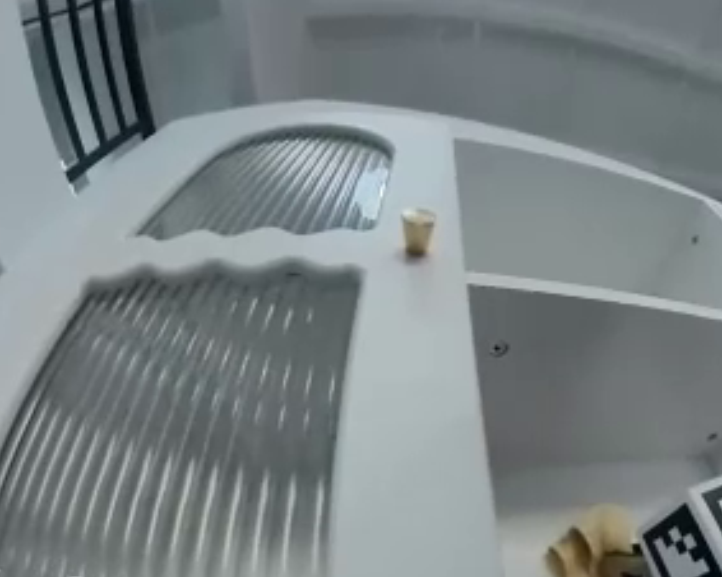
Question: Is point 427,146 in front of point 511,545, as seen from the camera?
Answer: Nope

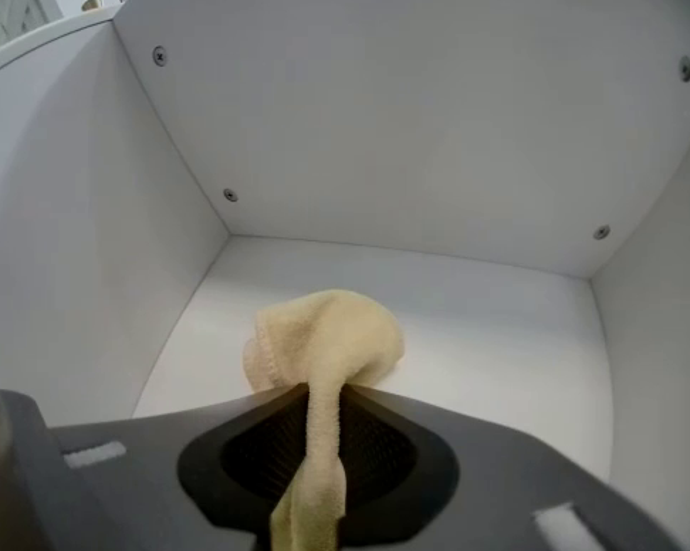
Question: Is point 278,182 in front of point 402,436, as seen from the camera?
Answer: Nope

